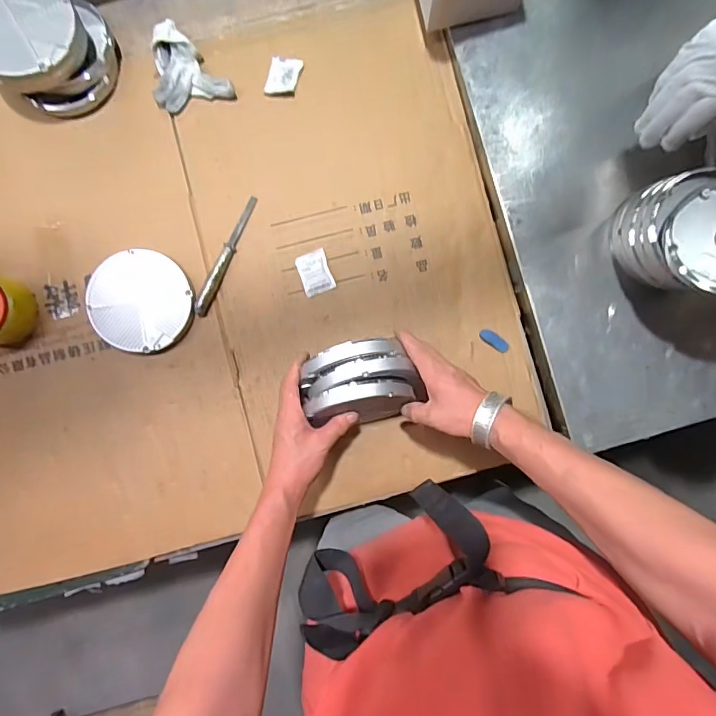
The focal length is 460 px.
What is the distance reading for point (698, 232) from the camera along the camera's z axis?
19.88 inches

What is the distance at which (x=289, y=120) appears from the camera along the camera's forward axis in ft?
2.077

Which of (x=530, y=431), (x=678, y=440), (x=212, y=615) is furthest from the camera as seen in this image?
(x=678, y=440)

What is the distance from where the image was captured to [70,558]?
608 mm

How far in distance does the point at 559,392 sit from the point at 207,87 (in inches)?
24.71

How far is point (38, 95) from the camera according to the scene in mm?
608

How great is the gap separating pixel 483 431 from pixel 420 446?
0.165m

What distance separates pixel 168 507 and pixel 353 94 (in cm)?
61.8

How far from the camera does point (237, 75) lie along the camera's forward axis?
24.77 inches

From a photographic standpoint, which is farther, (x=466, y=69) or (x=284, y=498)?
(x=466, y=69)

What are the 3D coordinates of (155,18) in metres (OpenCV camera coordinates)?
(-0.284, -0.477, 0.644)

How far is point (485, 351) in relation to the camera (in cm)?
63.2

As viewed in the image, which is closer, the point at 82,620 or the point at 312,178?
the point at 312,178

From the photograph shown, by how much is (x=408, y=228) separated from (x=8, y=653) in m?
1.564

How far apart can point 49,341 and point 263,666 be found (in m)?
0.494

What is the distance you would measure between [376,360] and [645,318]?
0.380 m

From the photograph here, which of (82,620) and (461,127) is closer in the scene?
(461,127)

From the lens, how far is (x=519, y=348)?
0.635 m

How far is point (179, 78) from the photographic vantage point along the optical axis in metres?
0.624

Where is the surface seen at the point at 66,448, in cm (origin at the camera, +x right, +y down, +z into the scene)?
(-39.1, 12.2, 61.5)

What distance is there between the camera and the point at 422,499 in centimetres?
51.6

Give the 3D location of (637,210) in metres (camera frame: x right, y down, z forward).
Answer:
(0.341, -0.179, 0.556)

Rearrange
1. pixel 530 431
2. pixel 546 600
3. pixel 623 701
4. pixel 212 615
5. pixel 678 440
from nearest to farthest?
pixel 623 701, pixel 546 600, pixel 212 615, pixel 530 431, pixel 678 440
